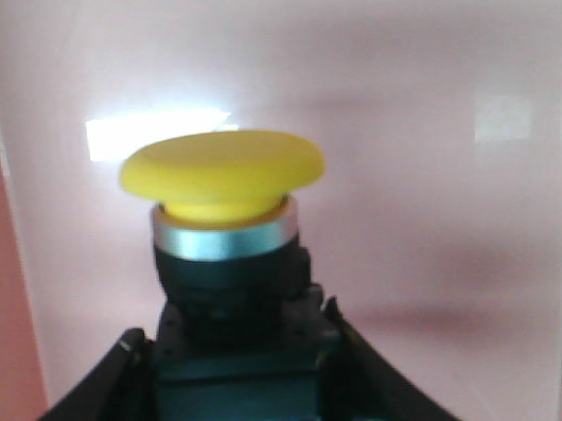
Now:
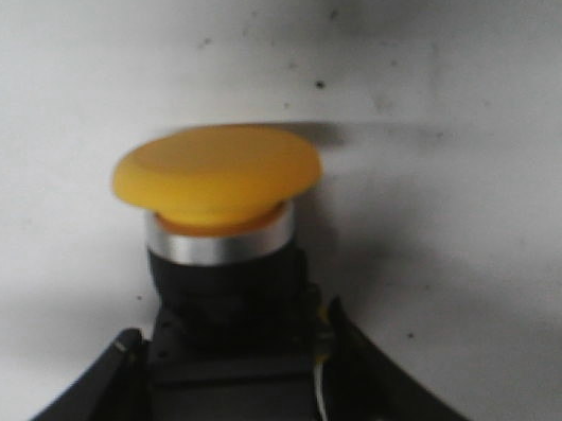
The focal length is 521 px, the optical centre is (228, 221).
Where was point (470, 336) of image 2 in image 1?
out of view
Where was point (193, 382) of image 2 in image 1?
moved
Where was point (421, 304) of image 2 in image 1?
out of view
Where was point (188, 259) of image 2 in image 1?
moved
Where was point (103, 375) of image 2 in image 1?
on the gripper
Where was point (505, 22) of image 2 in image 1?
out of view
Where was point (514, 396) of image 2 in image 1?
out of view
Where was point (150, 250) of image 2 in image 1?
moved
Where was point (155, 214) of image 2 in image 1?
moved
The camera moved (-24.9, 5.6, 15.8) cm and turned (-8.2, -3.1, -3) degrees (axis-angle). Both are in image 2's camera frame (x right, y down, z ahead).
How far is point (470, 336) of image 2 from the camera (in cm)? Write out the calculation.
Same point in image 1: out of view, so can't triangulate
Depth ~ 12.4 cm
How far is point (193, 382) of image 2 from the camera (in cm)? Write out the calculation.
Same point in image 1: it moved, so can't triangulate
Depth ~ 9.7 cm
